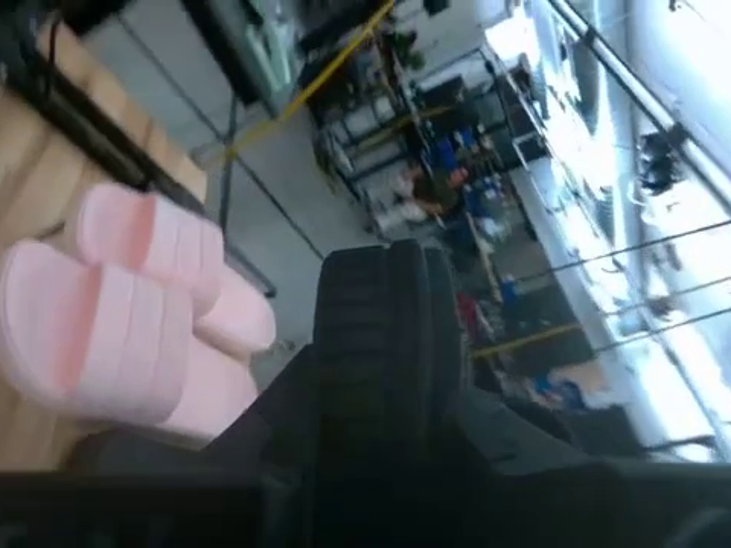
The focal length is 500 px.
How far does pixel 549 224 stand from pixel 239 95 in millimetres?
4651

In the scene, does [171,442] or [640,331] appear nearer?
[171,442]

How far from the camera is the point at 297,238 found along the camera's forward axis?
339.9 cm

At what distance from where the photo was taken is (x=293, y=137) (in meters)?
4.04

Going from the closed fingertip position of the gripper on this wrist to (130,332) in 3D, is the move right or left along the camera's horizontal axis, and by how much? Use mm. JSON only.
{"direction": "left", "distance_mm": 151}

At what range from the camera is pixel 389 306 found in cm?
8.8

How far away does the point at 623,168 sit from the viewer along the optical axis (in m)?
4.41

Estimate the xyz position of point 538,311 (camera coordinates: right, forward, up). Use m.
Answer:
(1.023, 3.058, -0.224)

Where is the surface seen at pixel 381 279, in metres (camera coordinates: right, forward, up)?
(0.003, 0.092, -0.001)

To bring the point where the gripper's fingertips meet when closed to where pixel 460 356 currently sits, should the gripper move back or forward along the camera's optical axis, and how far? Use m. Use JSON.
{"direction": "back", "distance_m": 0.023}

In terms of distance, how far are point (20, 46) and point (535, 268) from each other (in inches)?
198.88

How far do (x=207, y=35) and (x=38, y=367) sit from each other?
0.75 metres

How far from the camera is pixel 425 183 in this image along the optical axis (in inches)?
201.31

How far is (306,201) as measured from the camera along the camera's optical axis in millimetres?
3829

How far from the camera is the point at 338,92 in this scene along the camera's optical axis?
4779 mm

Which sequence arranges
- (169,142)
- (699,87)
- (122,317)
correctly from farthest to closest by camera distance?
(699,87), (169,142), (122,317)

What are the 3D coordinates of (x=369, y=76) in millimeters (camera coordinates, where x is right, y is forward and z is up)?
(26, 4749, 1893)

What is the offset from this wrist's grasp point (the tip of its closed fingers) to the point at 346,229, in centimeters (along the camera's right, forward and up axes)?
(-18.4, 437.3, 42.6)

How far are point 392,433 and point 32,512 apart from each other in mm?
53

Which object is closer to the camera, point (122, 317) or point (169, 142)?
point (122, 317)

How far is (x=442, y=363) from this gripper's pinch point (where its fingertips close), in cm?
2.9

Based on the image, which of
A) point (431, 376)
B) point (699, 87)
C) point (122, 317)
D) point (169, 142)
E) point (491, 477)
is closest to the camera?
point (491, 477)

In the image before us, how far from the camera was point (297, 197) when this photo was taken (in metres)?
3.65

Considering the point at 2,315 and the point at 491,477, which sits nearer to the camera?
the point at 491,477

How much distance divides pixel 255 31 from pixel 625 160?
423.4cm

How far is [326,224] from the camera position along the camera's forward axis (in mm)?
4051
